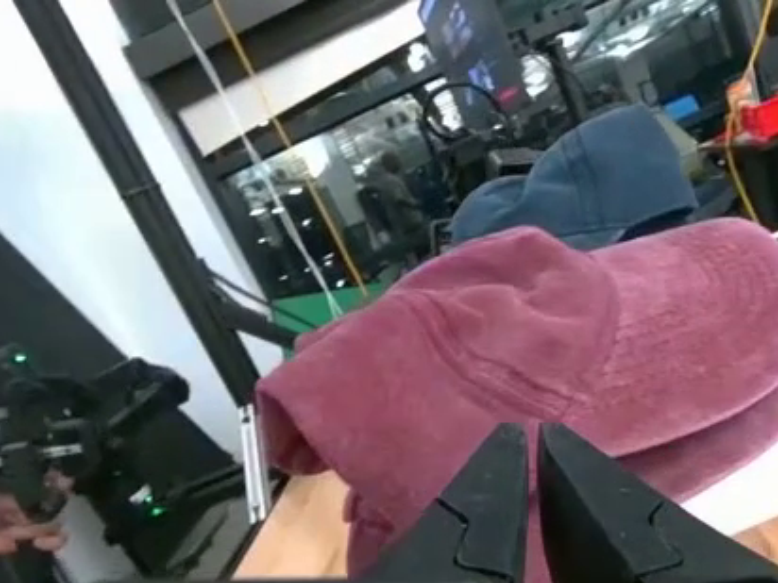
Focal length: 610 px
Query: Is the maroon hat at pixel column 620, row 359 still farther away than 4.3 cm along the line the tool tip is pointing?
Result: yes
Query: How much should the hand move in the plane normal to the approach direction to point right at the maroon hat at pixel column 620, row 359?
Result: right: 3.7 cm / down: 2.2 cm
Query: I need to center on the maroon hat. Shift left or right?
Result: right
